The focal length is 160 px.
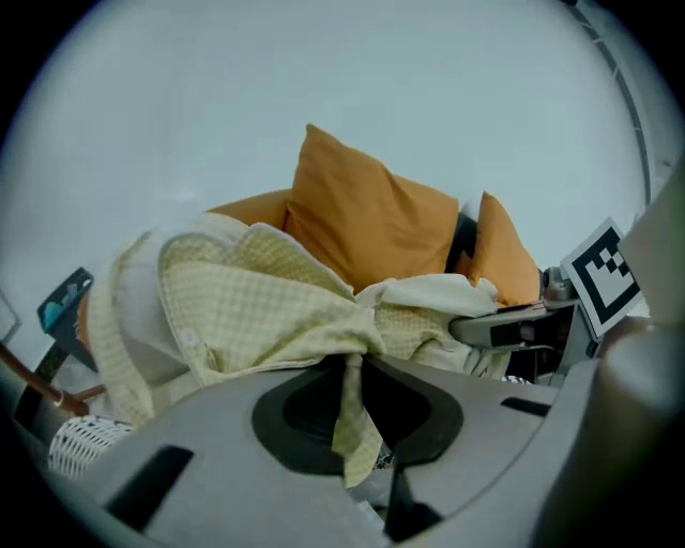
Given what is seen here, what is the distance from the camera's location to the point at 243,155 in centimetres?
48.2

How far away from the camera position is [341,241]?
0.303 meters

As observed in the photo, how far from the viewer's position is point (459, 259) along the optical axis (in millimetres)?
502

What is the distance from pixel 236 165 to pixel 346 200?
563mm

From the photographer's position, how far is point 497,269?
36.2 cm

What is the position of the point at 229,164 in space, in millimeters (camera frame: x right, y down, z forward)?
(-471, -447, 495)

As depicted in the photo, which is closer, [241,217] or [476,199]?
[241,217]

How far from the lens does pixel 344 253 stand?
307 millimetres

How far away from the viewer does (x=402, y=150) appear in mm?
465

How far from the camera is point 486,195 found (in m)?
0.445

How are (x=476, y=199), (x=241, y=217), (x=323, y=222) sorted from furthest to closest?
(x=476, y=199) > (x=323, y=222) > (x=241, y=217)

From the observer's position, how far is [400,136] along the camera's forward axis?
1.440 feet

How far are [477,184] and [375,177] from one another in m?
0.513

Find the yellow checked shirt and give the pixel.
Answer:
(247, 311)

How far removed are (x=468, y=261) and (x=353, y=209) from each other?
1.380 ft

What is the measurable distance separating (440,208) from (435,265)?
16.3 centimetres

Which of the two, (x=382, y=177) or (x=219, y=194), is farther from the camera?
(x=219, y=194)

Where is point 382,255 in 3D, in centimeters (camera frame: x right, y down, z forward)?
(7.8, -4.1, 33.8)
